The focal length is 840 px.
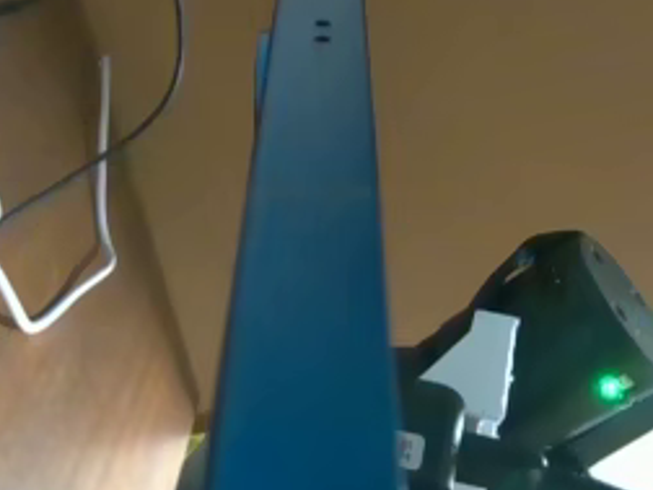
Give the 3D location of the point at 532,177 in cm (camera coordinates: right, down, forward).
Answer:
(21.4, -6.9, 88.4)

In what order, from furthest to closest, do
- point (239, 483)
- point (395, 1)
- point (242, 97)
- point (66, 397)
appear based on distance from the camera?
point (242, 97)
point (395, 1)
point (66, 397)
point (239, 483)

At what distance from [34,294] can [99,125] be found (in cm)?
25.7

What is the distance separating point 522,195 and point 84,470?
51.5cm

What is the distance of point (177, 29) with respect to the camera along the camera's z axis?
870mm

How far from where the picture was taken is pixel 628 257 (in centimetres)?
91.0

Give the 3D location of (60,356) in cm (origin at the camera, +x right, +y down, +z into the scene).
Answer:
(-21.3, 9.0, 67.1)

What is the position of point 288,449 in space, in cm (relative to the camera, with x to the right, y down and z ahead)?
(-0.3, 1.6, 6.6)

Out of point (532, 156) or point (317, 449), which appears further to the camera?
point (532, 156)

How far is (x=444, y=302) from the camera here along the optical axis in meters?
0.95

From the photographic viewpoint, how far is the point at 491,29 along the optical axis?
2.723 ft

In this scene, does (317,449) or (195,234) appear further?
(195,234)

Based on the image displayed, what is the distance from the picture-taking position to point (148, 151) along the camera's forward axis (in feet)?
3.03

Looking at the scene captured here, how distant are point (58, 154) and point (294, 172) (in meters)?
0.69

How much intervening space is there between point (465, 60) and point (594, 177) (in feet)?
0.60

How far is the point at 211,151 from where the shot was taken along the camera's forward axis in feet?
3.00

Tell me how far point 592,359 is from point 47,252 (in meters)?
0.53

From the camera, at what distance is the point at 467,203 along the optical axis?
35.40 inches

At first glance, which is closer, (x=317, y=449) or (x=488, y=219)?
(x=317, y=449)

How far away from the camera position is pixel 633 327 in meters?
0.26

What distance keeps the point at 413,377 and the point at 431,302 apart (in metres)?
0.77

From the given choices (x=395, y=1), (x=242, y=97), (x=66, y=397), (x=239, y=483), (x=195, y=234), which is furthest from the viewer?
(x=195, y=234)

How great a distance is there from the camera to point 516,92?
33.51 inches
